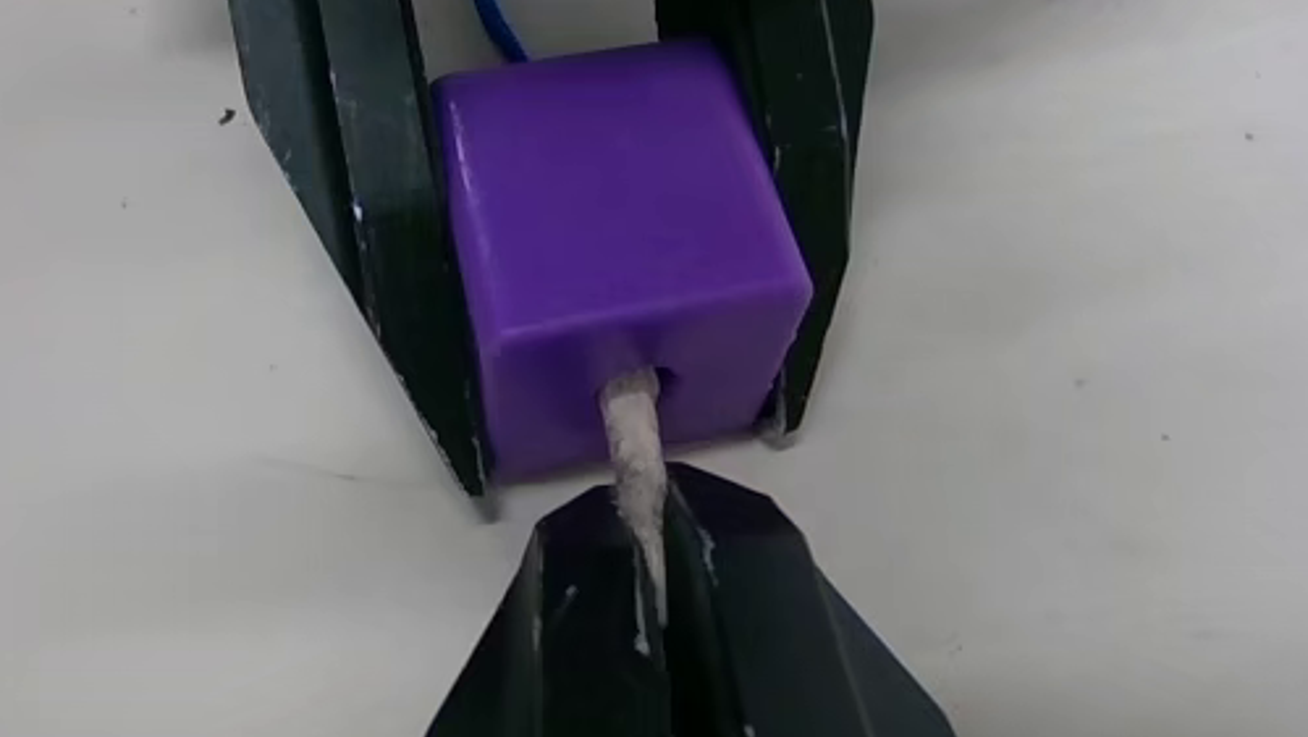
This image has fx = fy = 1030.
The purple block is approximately 3.0cm in width.
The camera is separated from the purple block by 9.4cm.
